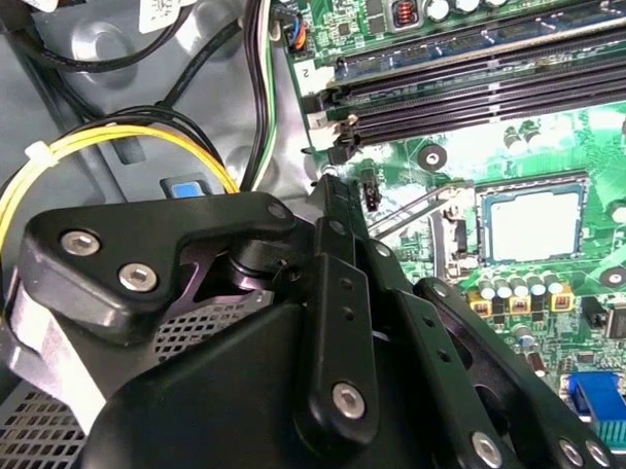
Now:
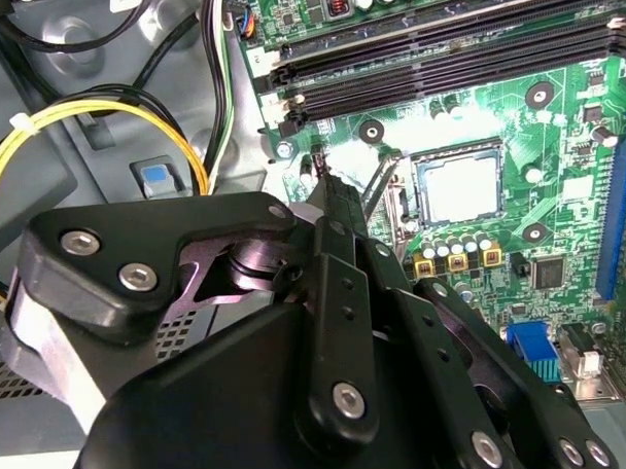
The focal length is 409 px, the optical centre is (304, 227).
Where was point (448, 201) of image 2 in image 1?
[515, 237]
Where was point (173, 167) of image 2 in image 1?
[206, 184]
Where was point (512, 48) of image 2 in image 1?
[613, 69]
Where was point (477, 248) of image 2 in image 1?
[545, 291]
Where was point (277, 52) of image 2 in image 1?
[331, 68]
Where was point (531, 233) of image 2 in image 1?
[611, 278]
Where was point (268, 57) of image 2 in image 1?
[319, 73]
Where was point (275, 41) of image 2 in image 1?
[327, 53]
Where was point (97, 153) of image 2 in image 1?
[127, 167]
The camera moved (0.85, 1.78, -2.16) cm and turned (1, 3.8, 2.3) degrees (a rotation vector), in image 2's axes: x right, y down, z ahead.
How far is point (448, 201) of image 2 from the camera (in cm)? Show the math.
Same point in image 1: (515, 237)
Lens distortion: small
Without the rotation = (515, 237) rotated by (-1, -3.8, -2.3) degrees = (482, 236)
Disparity in y = 236 - 201 = 35 px
Pixels from centre = 236 - 227 = 9 px
Depth = (focal length * move down - pixels from centre * move ahead) / disparity = (409 * 1.78 - 9 * (-2.16)) / 35 = (728.02 - (-19.44)) / 35 = 747.46 / 35 = 21.4 cm
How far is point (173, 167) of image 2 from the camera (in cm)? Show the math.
Same point in image 1: (206, 184)
Lens distortion: small
Without the rotation = (206, 184) rotated by (-1, -3.8, -2.3) degrees = (175, 195)
Disparity in y = 195 - 167 = 28 px
Pixels from centre = 195 - 227 = -32 px
Depth = (focal length * move down - pixels from centre * move ahead) / disparity = (409 * 1.78 - (-32) * (-2.16)) / 28 = (728.02 - 69.12) / 28 = 658.9 / 28 = 23.5 cm
